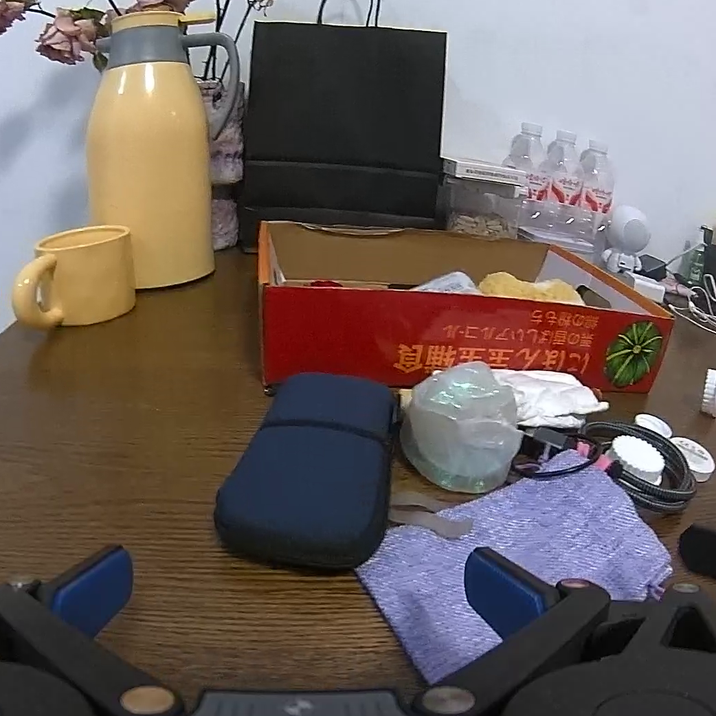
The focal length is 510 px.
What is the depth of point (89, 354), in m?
0.387
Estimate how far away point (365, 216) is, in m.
0.628
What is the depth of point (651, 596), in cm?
18.5
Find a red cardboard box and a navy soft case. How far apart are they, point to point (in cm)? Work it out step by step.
Red cardboard box: pixel (339, 310), depth ≈ 30.9 cm
Navy soft case: pixel (304, 497), depth ≈ 20.9 cm
Offset across the image ≈ 10.4 cm
Depth offset = 30.9 - 20.9 = 10.0 cm
Straight-line distance = sqrt(offset across the image^2 + depth offset^2) = sqrt(10.4^2 + 10.0^2) = 14.4 cm
